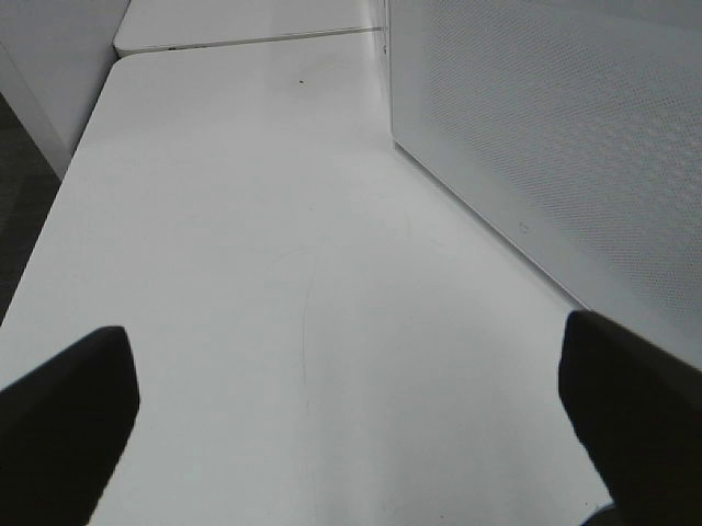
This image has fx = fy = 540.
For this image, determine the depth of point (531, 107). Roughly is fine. ~35 cm.
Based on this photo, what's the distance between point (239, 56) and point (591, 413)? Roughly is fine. ~66 cm.
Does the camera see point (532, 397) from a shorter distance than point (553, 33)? No.
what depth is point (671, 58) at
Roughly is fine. ~26 cm.
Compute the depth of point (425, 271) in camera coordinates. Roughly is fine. ~44 cm.
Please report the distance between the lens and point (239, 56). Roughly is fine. ~69 cm.
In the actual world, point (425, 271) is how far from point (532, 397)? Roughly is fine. ~13 cm.
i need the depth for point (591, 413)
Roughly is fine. ~11 cm.
